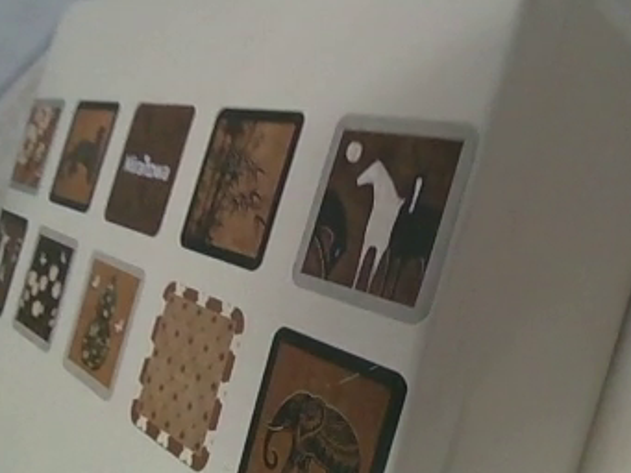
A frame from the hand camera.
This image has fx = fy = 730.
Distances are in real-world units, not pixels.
The spot at pixel (557,146) from the spot at pixel (572,351), distance? about 51 mm
Does the spot at pixel (158,226) lie farther from the camera than the spot at pixel (309,239)? yes
i need the depth for the spot at pixel (346,122) about 160 mm
Tell me how far into the scene the spot at pixel (572,351) sits, measured from the camera. about 167 mm
